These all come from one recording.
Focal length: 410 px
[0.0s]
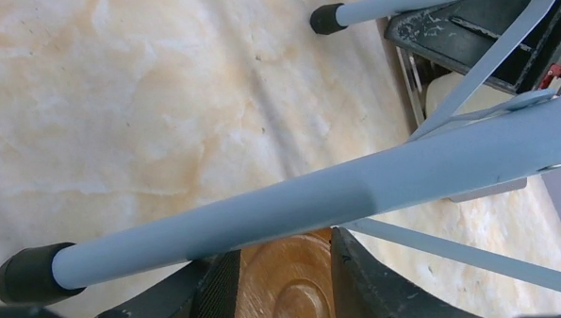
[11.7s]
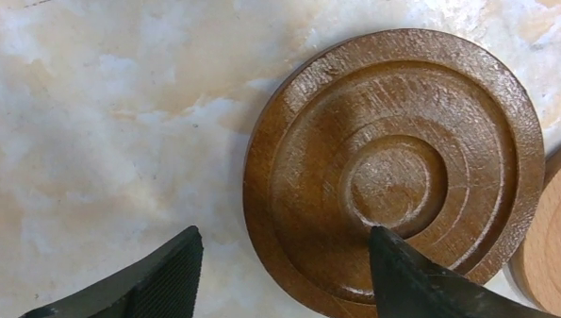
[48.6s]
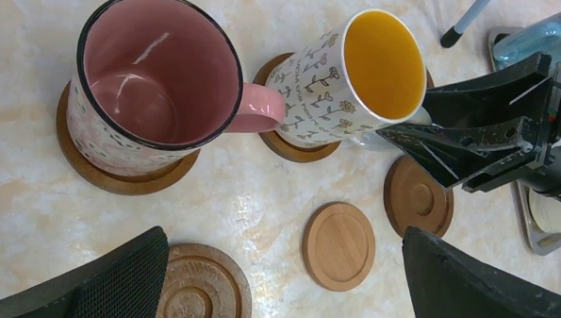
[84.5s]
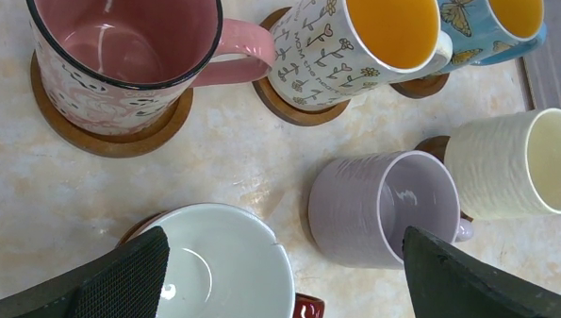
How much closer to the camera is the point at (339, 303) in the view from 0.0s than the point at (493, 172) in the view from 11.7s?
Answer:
2.9 cm.
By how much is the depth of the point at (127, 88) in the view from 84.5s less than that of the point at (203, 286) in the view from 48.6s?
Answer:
14.1 cm.
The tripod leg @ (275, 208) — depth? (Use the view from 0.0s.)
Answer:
10.6 cm.
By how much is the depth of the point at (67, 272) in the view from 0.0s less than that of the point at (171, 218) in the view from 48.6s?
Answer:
21.1 cm.
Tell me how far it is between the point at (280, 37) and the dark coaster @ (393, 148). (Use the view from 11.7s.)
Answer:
5.4 cm.
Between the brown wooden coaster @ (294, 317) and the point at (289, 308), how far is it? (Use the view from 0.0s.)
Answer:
0.6 cm.
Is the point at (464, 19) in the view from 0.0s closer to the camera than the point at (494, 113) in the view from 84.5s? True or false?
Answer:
True.
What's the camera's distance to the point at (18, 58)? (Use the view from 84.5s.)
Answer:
28.0 cm.
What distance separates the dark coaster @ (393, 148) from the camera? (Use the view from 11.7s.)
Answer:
14.4 cm.
